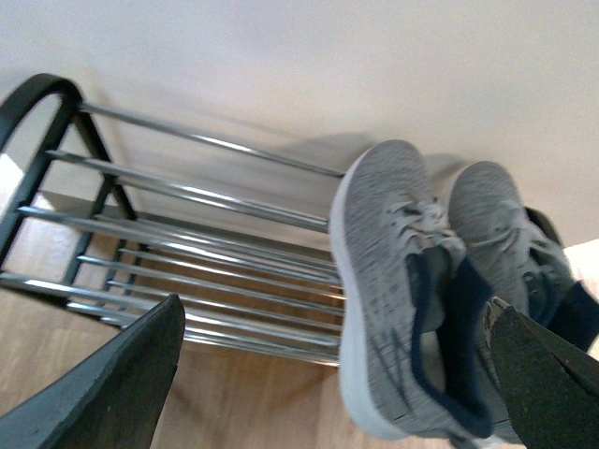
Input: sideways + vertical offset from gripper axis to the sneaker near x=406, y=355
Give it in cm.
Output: right: 6.5cm and down: 13.2cm
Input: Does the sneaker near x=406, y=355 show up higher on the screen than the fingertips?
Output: no
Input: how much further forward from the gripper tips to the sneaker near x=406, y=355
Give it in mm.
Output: 99mm
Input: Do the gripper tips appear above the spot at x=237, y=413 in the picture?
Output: yes
